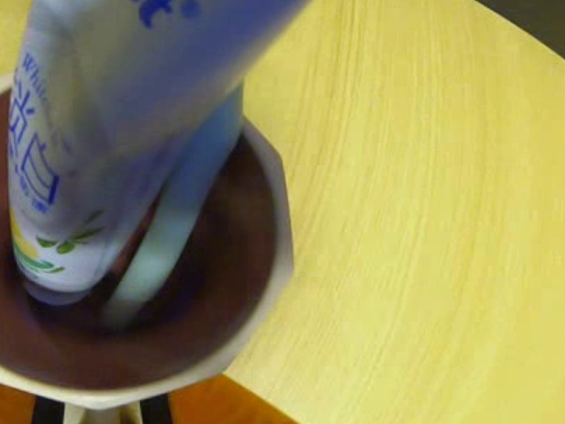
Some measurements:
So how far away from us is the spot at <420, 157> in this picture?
It's about 26.4cm away.
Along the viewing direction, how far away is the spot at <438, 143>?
The spot at <438, 143> sits about 27.1cm away.
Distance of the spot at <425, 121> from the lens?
Maybe 27.2cm.
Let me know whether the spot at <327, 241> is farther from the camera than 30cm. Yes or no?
no
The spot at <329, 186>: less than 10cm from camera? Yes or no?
no
